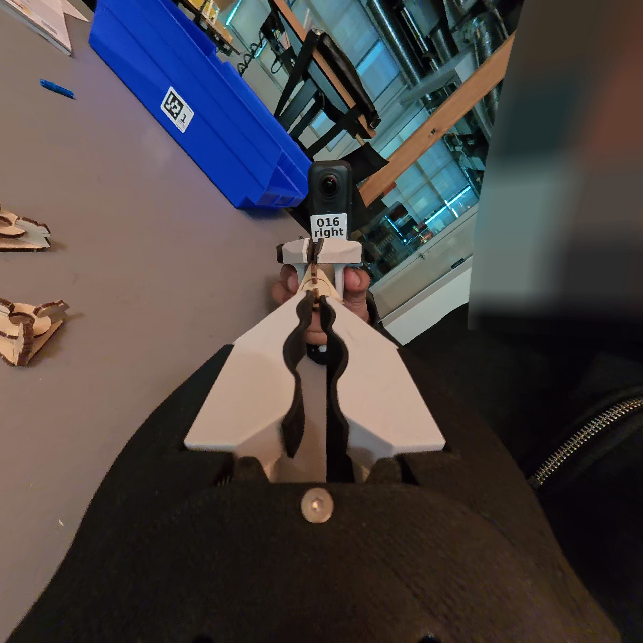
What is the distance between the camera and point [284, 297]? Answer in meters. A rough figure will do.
Looks like 0.27 meters.
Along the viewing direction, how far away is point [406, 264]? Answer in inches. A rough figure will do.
About 155 inches.
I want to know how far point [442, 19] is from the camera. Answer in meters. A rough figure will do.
Its depth is about 3.58 meters.
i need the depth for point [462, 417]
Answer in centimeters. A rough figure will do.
I'd estimate 7 centimeters.
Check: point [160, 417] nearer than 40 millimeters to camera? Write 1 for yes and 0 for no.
0
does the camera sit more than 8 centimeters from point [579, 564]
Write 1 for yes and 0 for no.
1
